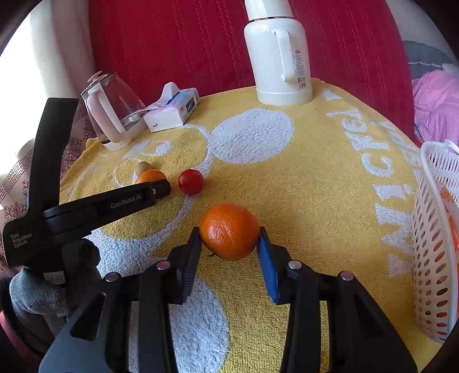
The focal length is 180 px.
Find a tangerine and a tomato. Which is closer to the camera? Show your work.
Tangerine: at (228, 228), depth ≈ 10.0 cm
Tomato: at (190, 180), depth ≈ 18.7 cm
Depths: 10.0 < 18.7
Closer: tangerine
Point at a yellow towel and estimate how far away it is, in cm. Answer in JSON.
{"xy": [324, 172], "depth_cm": 17.0}
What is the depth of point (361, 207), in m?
0.13
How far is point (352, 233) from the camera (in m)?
0.12
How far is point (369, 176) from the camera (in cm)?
14.7
